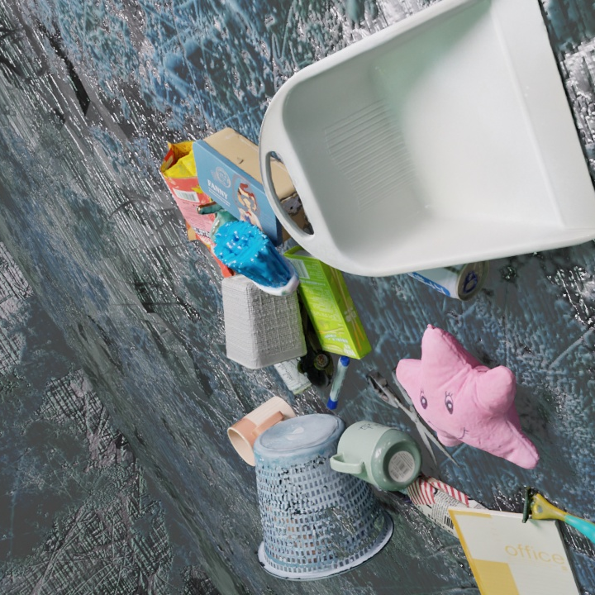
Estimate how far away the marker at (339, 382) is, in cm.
113.3
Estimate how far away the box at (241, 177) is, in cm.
97.4
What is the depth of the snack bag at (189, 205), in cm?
114.3
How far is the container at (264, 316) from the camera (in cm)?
103.8
